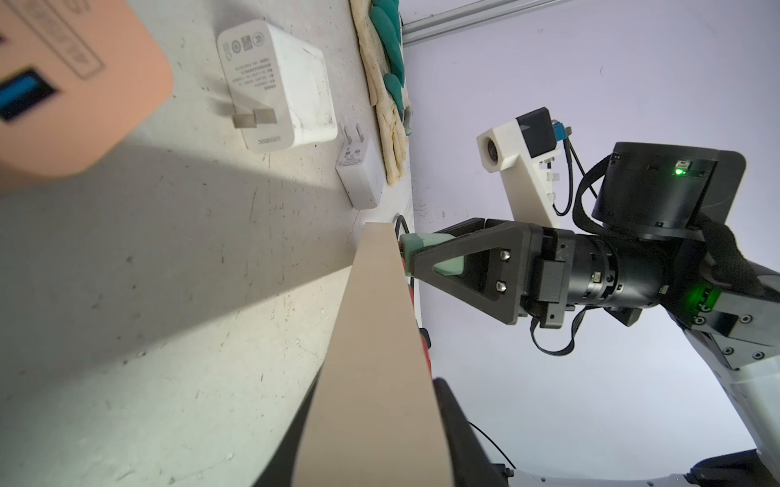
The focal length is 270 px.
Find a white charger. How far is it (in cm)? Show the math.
Pixel: (358, 166)
Edge pixels: (349, 134), (373, 207)
Size in pixels = sqrt((373 - 349)^2 + (207 - 134)^2) = 77 px
Actual size: about 6.7 cm
Depth = focal length * actual size / size in pixels = 270 * 6.7 / 77 = 23.5 cm
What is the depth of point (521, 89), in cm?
60.6
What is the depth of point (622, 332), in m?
0.564
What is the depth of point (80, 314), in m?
0.077
